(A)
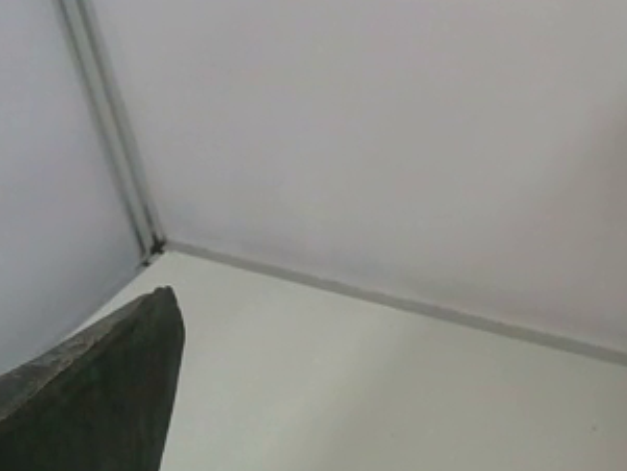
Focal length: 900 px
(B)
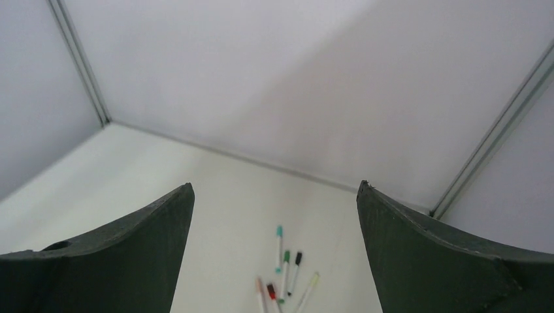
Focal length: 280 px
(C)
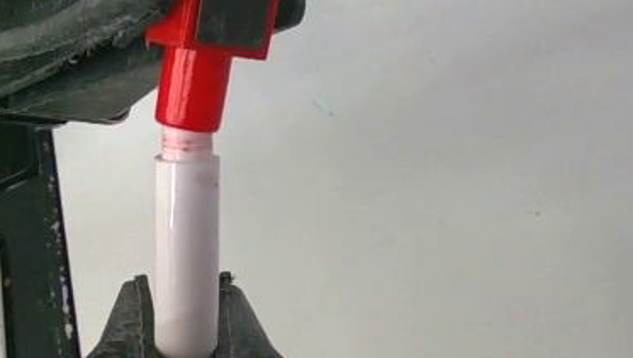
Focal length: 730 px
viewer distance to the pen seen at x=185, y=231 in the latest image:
98 millimetres
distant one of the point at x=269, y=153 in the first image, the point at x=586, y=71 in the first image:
The point at x=269, y=153 in the first image
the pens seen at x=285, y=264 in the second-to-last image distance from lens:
663 millimetres
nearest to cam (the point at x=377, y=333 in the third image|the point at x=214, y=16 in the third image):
The point at x=214, y=16 in the third image
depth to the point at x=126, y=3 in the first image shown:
1074 millimetres
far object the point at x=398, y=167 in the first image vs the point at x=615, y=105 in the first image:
The point at x=398, y=167 in the first image
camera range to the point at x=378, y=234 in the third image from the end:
1054 millimetres
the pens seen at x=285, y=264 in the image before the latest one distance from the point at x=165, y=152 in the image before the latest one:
544 millimetres
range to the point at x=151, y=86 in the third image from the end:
1131 millimetres
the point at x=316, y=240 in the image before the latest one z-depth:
721 millimetres
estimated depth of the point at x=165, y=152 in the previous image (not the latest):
930 millimetres
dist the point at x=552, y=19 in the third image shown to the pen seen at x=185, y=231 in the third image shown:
433 millimetres
